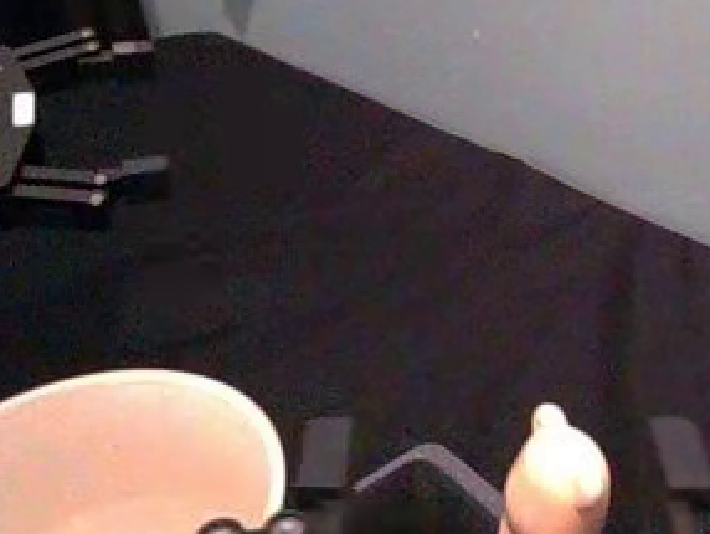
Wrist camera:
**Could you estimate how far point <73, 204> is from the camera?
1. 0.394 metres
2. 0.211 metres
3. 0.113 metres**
1.

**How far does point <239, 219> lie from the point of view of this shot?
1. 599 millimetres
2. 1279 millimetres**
1.

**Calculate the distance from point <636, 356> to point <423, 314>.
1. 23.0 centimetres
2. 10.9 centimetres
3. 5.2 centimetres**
2.

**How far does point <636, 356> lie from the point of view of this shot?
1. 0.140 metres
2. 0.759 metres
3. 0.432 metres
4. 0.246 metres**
3.

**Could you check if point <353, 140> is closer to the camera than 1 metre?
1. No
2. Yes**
2.

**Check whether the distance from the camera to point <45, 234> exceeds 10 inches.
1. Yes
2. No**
1.

